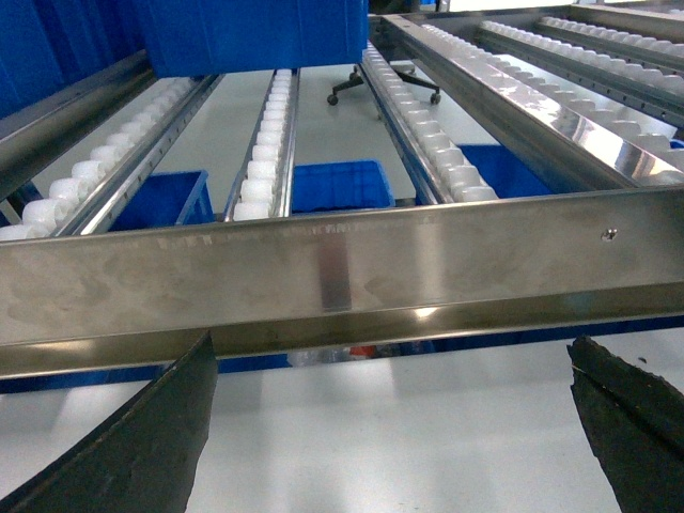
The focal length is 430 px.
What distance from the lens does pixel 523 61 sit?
0.850 meters

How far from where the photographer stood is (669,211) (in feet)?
0.738

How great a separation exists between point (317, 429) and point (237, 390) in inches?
2.87

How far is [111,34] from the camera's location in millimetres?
632

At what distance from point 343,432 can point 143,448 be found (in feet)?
0.836

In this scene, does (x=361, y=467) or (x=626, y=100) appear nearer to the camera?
(x=361, y=467)

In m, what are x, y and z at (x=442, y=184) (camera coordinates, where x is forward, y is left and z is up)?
(0.333, -0.071, 0.064)

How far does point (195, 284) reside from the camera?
0.741 feet

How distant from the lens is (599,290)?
25.8 centimetres

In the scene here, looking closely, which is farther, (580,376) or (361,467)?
(361,467)

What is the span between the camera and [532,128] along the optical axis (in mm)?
369

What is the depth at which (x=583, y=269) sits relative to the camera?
24.1 cm

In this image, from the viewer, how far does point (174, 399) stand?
83 millimetres

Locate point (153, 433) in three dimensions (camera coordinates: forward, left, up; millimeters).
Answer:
(77, 35, -30)

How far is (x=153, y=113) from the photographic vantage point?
50.6 centimetres

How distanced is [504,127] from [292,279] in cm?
29.4

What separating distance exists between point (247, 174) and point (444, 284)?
0.194 metres

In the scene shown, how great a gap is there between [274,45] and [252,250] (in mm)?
515

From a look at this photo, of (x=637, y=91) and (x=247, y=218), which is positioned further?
(x=637, y=91)

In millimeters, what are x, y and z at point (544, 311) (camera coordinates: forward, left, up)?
(269, -121, -28)

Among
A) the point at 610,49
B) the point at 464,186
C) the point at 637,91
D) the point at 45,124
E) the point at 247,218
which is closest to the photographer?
the point at 247,218

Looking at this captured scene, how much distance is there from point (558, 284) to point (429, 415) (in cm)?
13.8

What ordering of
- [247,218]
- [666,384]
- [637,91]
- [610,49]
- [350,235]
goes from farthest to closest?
[610,49] → [637,91] → [247,218] → [350,235] → [666,384]
